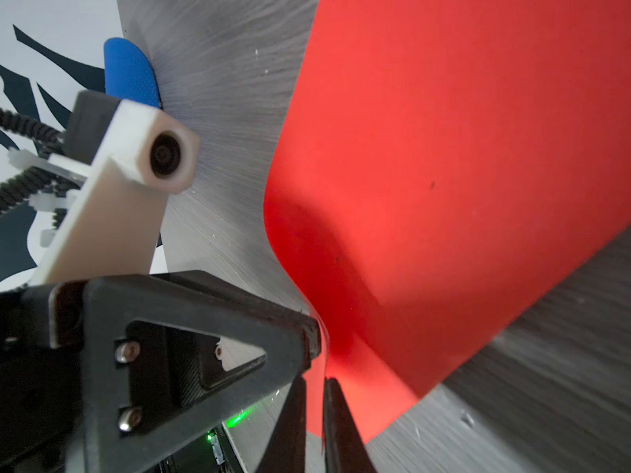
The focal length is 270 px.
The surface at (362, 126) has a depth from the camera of 8.4 centimetres.
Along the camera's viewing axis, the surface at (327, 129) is 9.7 centimetres out.
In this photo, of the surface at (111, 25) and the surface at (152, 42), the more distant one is the surface at (111, 25).
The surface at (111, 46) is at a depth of 30.1 centimetres.
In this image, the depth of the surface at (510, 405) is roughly 7.3 centimetres.
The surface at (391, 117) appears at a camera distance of 7.5 centimetres.
